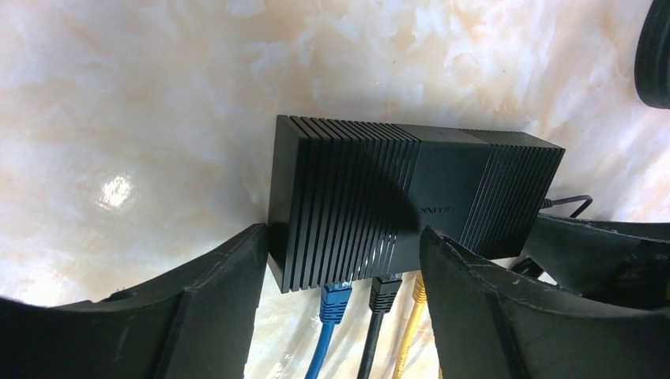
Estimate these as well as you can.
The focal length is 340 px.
Of pixel [539, 260] and pixel [394, 91], is the latter farther from the camera?
Nope.

Determine whether pixel [341, 131] is positioned farther from the camera than pixel [552, 295].
Yep.

How far is pixel [443, 248] from where the picture was taken?
11.4 cm.

Distance of pixel [500, 76] from the lens?
16.8 cm.

Find the distance between pixel [255, 92] and the camera.
12.5 cm.

How far from pixel [539, 260] is pixel [443, 248]?
13.2 cm.

